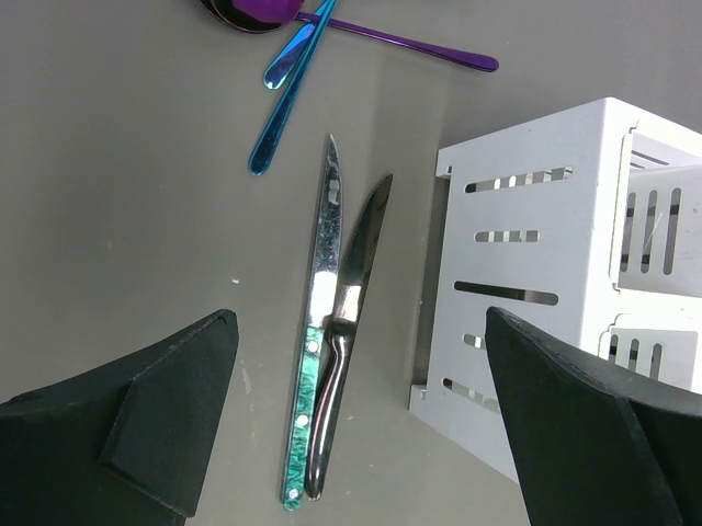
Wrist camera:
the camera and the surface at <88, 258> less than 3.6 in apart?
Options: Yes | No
No

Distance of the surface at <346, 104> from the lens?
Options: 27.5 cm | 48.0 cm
27.5 cm

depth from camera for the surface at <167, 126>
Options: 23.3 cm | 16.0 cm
23.3 cm

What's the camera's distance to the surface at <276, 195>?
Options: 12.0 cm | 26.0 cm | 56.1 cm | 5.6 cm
26.0 cm

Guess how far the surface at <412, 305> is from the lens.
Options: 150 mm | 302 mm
302 mm

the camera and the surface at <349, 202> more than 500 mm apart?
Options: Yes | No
No

